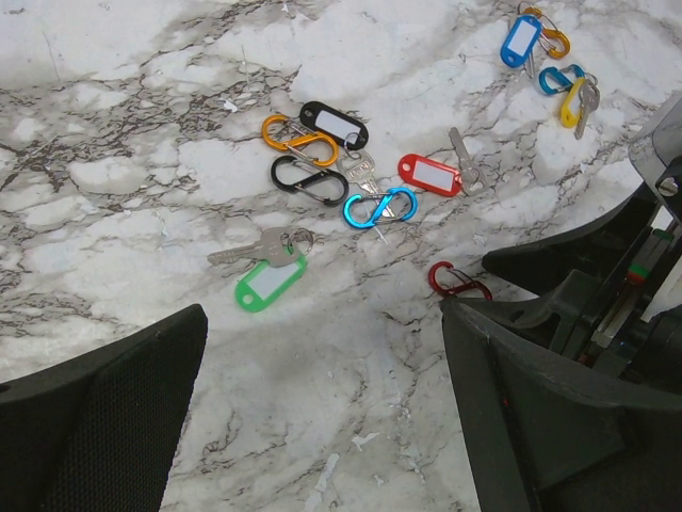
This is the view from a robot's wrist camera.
Comparing how far the spot at column 465, row 66 and the spot at column 340, row 207 are from the camera, the nearer is the spot at column 340, row 207.
Measured from the camera, the spot at column 159, row 57 is 26 cm away.
In camera coordinates, the spot at column 574, row 127 has a depth of 34 cm.
The spot at column 363, row 425 lies at roughly 25 cm from the camera.
